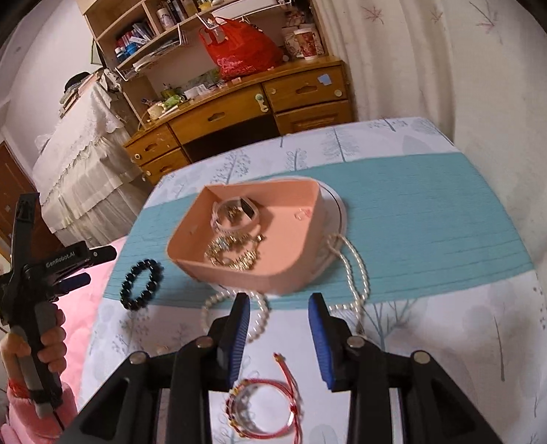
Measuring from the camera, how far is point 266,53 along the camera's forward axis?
2.854 feet

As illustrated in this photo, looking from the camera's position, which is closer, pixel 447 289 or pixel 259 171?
pixel 447 289

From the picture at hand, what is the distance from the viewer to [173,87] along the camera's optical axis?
1257mm

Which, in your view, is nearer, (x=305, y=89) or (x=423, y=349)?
(x=423, y=349)

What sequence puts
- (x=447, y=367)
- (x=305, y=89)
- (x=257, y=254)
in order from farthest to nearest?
1. (x=305, y=89)
2. (x=257, y=254)
3. (x=447, y=367)

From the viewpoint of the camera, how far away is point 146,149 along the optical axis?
1.049 metres

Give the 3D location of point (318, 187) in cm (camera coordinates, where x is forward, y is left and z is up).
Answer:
(24.2, -4.9, 3.8)

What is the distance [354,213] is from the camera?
26.1 centimetres

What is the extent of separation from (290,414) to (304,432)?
0.021 meters

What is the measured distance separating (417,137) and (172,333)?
488 millimetres

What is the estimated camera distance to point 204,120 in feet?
3.118

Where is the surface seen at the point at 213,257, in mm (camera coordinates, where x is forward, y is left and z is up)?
(279, 77, -45)

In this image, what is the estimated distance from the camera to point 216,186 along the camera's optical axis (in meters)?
0.318

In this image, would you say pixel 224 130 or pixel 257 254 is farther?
pixel 224 130

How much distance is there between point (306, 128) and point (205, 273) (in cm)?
89.5

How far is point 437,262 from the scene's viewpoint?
0.182 meters

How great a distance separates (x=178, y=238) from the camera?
0.278 metres

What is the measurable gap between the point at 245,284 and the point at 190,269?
0.071m

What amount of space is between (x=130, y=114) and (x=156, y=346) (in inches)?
57.52

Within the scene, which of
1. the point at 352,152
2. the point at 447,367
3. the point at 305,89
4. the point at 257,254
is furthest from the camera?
the point at 305,89

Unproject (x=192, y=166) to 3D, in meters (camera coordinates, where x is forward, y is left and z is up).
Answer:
(0.526, 0.200, 0.141)

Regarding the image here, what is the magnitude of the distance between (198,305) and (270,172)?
24.3 cm

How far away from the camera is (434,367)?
0.049 m
